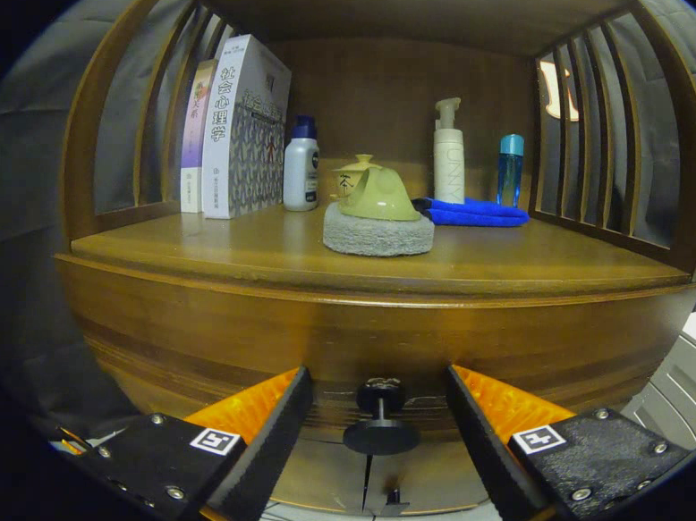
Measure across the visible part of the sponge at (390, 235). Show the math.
Real span ≈ 6.9 cm
Edges: (324, 225), (432, 242)
Apparent span = sqrt((432 - 324)^2 + (242 - 225)^2) = 109 px
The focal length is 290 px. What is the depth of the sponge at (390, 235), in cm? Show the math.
Depth = focal length * real span / apparent span = 290 * 6.9 / 109 = 18.4 cm
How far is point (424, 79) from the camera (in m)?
0.414
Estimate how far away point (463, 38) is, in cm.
36.0
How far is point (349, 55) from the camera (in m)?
0.400
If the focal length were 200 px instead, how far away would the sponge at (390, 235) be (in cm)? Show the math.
Depth = focal length * real span / apparent span = 200 * 6.9 / 109 = 12.7 cm
